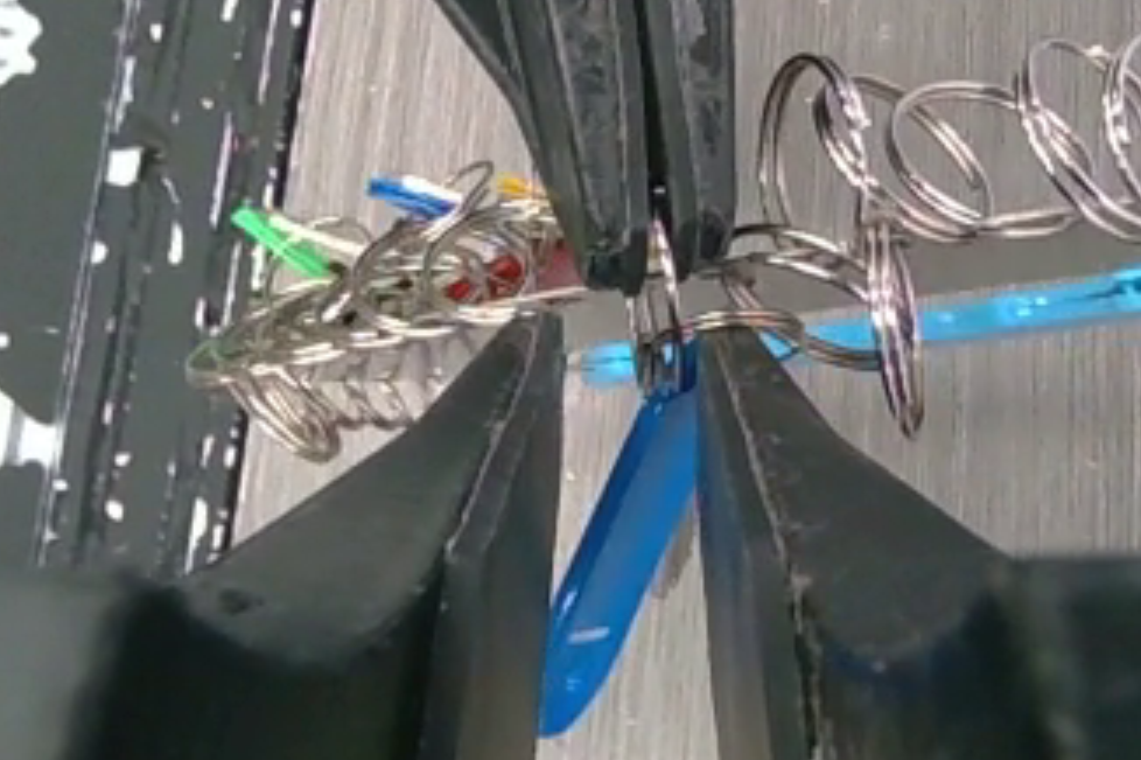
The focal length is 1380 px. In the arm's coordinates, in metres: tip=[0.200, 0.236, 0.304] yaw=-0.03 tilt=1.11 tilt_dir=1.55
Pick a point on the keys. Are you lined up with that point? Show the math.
Keys: at (369, 313)
Going straight down, the gripper lands at: (673, 464)
Error right in the picture ≈ -0.033 m
Error up in the picture ≈ 0.008 m
Picture right, in the arm's axes = (cos(yaw), sin(yaw)) = (cos(-0.03), sin(-0.03)) = (1.000, -0.030)
Picture up, in the arm's axes = (-sin(yaw), cos(yaw)) = (0.030, 1.000)
Move = error right × picture right + error up × picture up = -0.033 × (1.000, -0.030) + 0.008 × (0.030, 1.000) = (-0.033, 0.009) m
Target = tip + move = (0.200, 0.236) + (-0.033, 0.009) = (0.167, 0.245) m
Length of the move = √((-0.033)² + 0.009²) = 0.034 m
Lined up (within 0.02 m)? 0.034 ≥ 0.02, so no
